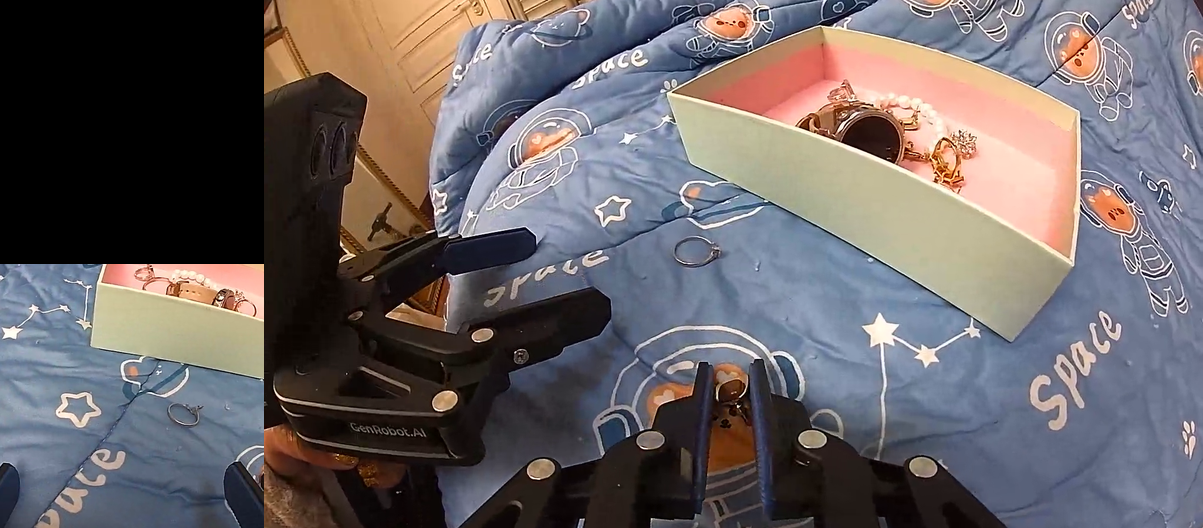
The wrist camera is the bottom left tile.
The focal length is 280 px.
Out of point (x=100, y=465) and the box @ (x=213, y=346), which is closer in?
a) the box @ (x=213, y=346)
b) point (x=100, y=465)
b) point (x=100, y=465)
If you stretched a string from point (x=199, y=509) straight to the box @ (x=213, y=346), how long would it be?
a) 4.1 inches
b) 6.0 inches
a) 4.1 inches
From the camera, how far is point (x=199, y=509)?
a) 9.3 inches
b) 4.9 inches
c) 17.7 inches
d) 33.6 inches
b) 4.9 inches
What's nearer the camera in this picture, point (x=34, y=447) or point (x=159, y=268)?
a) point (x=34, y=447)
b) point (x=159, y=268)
a) point (x=34, y=447)
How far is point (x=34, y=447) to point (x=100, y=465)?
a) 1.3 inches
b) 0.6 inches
a) 1.3 inches
